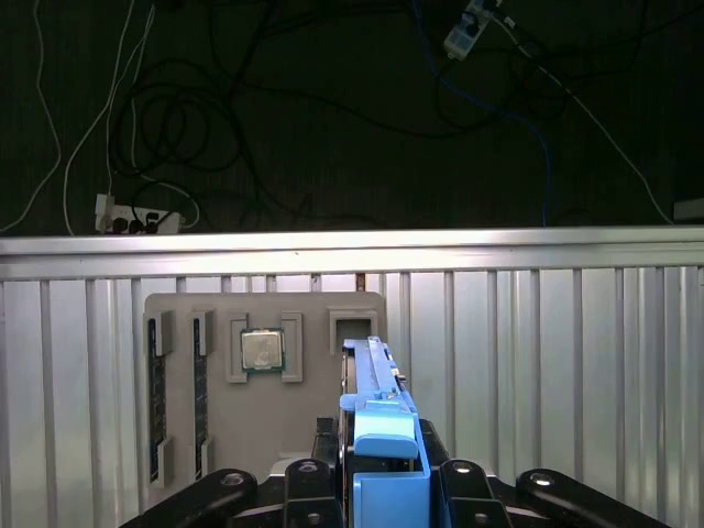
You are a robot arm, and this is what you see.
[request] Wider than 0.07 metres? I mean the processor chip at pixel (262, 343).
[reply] nope
